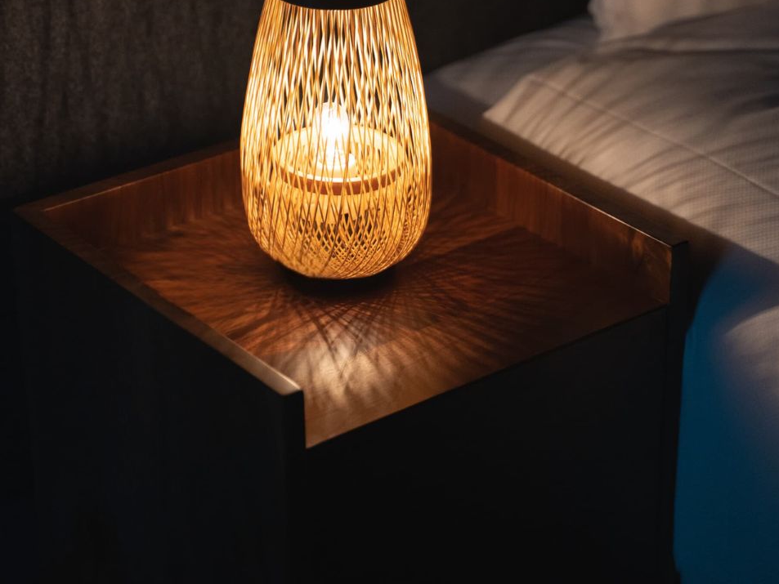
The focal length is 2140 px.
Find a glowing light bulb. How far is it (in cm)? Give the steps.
Pixel: (334, 139)
Endpoints: (329, 101), (339, 172)
Size in pixels = √((339 − 329)² + (172 − 101)²) = 72 px
Actual size ≈ 5.6 cm
Depth = focal length × actual size ÷ size in pixels = 2140 × 5.6 ÷ 72 = 166.4 cm
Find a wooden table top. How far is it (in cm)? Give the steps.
Pixel: (396, 309)
Endpoints: (43, 220), (661, 296)
Size in pixels = √((661 − 43)² + (296 − 220)²) = 623 px
Actual size ≈ 51.4 cm
Depth = focal length × actual size ÷ size in pixels = 2140 × 51.4 ÷ 623 = 176.6 cm
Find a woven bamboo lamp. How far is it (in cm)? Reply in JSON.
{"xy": [335, 117], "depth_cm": 169.3}
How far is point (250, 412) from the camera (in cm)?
156.8
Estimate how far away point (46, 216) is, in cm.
175.6
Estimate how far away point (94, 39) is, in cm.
188.9
